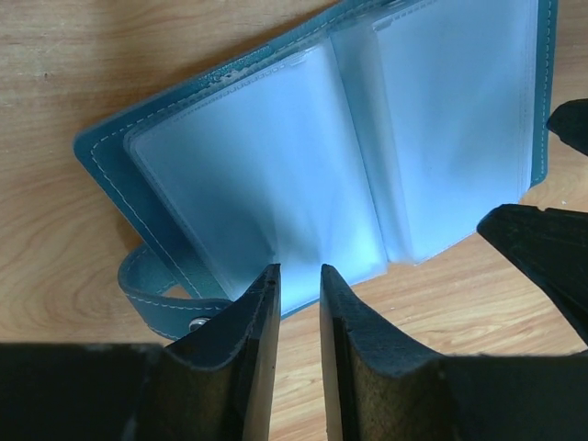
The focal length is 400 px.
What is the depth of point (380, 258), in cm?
16.1
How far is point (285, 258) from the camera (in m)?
0.144
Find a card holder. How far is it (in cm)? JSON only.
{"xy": [288, 163], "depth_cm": 12.5}
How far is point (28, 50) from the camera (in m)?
0.093
